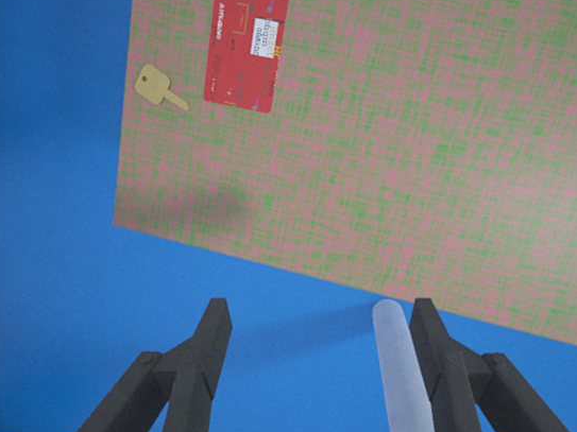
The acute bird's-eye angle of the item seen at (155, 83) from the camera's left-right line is 33 degrees.
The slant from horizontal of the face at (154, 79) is 0 degrees.
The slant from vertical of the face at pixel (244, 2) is 90 degrees.
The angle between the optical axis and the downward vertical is 16 degrees.
